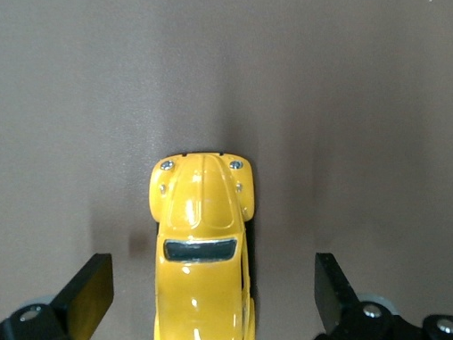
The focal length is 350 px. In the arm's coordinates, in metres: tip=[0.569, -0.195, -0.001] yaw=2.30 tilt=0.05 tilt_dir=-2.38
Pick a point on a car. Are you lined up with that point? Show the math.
Car: at (202, 252)
Going straight down, the gripper lands at: (214, 260)
Error right in the image ~ -0.002 m
Error up in the image ~ 0.014 m
Image right, in the arm's axes = (cos(yaw), sin(yaw)) = (cos(2.30), sin(2.30)) = (-0.666, 0.746)
Image up, in the arm's axes = (-sin(yaw), cos(yaw)) = (-0.746, -0.666)
Move = error right * image right + error up * image up = -0.002 * (-0.666, 0.746) + 0.014 * (-0.746, -0.666) = (-0.009, -0.011) m
New position = tip + move = (0.569, -0.195) + (-0.009, -0.011) = (0.560, -0.206) m
Length of the move = sqrt((-0.009)**2 + (-0.011)**2) = 0.014 m
Lined up (within 0.02 m)? 0.014 < 0.02, so yes
